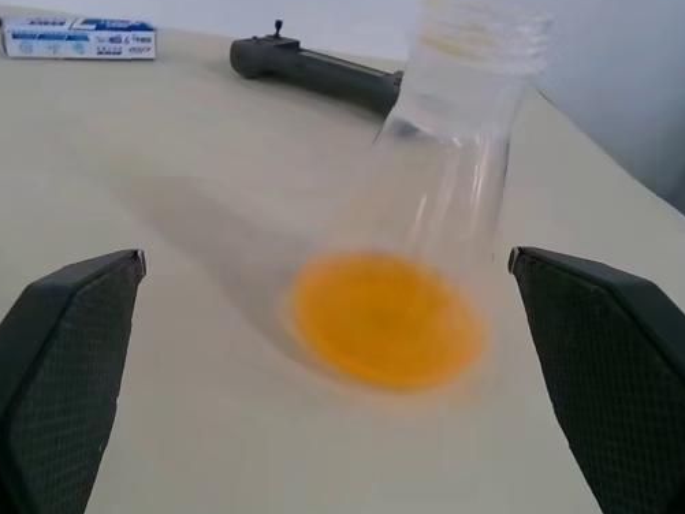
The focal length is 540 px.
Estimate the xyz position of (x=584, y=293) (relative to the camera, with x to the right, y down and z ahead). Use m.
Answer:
(0.035, 0.005, 0.081)

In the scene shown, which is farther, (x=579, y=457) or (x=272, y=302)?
(x=272, y=302)

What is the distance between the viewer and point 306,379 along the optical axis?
0.837ft

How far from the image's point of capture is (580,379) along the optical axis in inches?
3.22

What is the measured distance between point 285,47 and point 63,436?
578 millimetres

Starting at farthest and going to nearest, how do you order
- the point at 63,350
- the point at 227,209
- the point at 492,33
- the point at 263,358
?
the point at 227,209 > the point at 263,358 > the point at 492,33 > the point at 63,350

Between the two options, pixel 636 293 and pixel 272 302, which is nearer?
pixel 636 293

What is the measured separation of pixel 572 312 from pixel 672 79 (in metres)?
0.97

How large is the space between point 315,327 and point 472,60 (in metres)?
0.15

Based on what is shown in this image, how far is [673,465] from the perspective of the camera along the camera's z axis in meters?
0.07

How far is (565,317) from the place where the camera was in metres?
0.09

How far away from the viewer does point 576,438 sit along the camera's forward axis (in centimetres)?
8.3

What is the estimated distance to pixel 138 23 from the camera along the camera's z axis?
21.85 inches

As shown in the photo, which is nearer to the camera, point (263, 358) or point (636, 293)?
point (636, 293)

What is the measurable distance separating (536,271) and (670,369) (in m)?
0.03

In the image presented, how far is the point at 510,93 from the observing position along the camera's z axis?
0.19 m

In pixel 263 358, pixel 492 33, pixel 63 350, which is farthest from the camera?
pixel 263 358

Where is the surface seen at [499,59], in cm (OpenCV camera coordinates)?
(5.2, -6.6, 18.2)

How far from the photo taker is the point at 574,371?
0.274 ft

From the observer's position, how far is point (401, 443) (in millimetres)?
237

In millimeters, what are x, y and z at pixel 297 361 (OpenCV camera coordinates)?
(-22, 50, 262)
